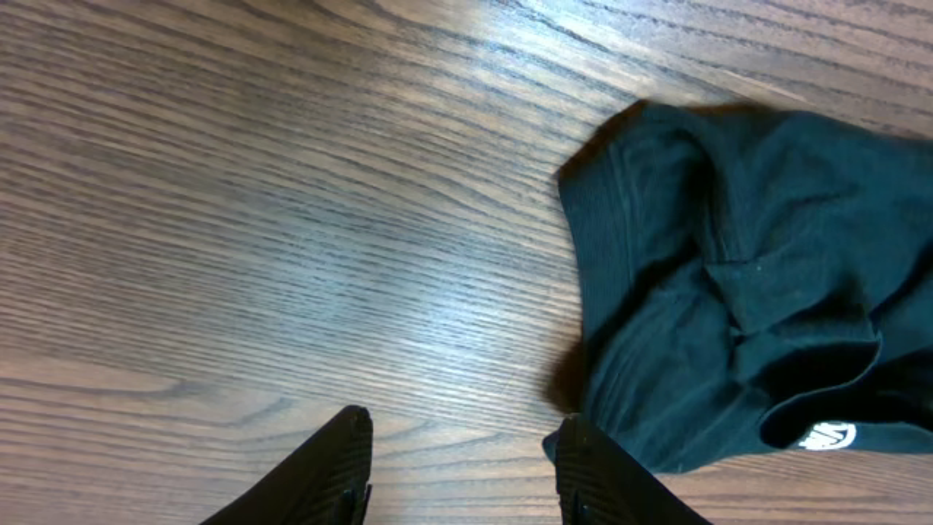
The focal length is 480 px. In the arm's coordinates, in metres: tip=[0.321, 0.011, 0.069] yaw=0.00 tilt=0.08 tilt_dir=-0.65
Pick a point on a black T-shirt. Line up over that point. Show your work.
Black T-shirt: pixel (750, 213)
Spot straight below the gripper: (451, 251)
Offset right in the image ≈ 0.086 m
Offset up in the image ≈ 0.024 m
Image right, in the arm's axes = (cos(yaw), sin(yaw)) = (cos(0.00), sin(0.00)) = (1.000, 0.000)
Image up, in the arm's axes = (-sin(yaw), cos(yaw)) = (0.000, 1.000)
Move = offset right × image right + offset up × image up = 0.086 × (1.000, 0.000) + 0.024 × (0.000, 1.000) = (0.086, 0.024) m
Goal = tip + move = (0.321, 0.011) + (0.086, 0.024) = (0.407, 0.035) m
Length of the move = √(0.086² + 0.024²) = 0.089 m
Lined up to begin with (within 0.02 m)? 0.089 ≥ 0.02, so no
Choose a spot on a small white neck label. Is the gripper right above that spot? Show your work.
Small white neck label: pixel (831, 436)
Spot straight below the gripper: (451, 251)
Offset right in the image ≈ 0.170 m
Offset up in the image ≈ -0.092 m
Image right, in the arm's axes = (cos(yaw), sin(yaw)) = (cos(0.00), sin(0.00)) = (1.000, 0.000)
Image up, in the arm's axes = (-sin(yaw), cos(yaw)) = (0.000, 1.000)
Move = offset right × image right + offset up × image up = 0.170 × (1.000, 0.000) + (-0.092) × (0.000, 1.000) = (0.170, -0.092) m
Goal = tip + move = (0.321, 0.011) + (0.170, -0.092) = (0.491, -0.081) m
Length of the move = √(0.170² + (-0.092)²) = 0.193 m
Lined up (within 0.02 m)? 0.193 ≥ 0.02, so no
